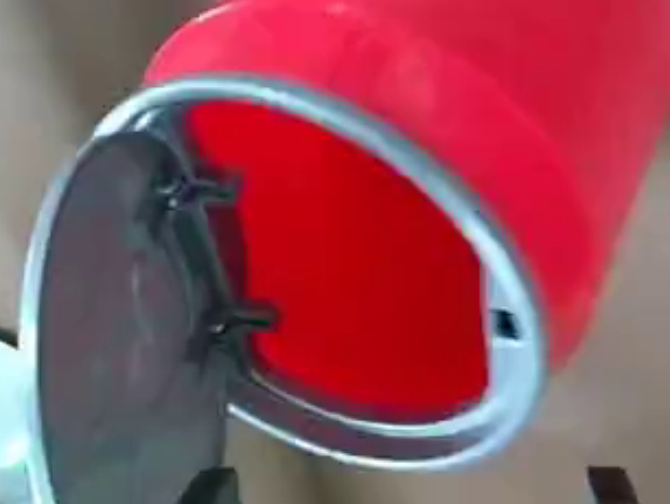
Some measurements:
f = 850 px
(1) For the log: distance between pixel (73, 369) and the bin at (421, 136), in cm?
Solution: about 12.0 centimeters
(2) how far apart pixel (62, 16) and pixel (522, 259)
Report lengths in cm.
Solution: about 44.0 centimeters
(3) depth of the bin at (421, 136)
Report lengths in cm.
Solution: about 23.0 centimeters
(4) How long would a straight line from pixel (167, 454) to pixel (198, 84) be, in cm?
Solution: about 13.0 centimeters
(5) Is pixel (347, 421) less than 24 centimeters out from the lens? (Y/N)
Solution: N
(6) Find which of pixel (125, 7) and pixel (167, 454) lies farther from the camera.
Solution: pixel (125, 7)
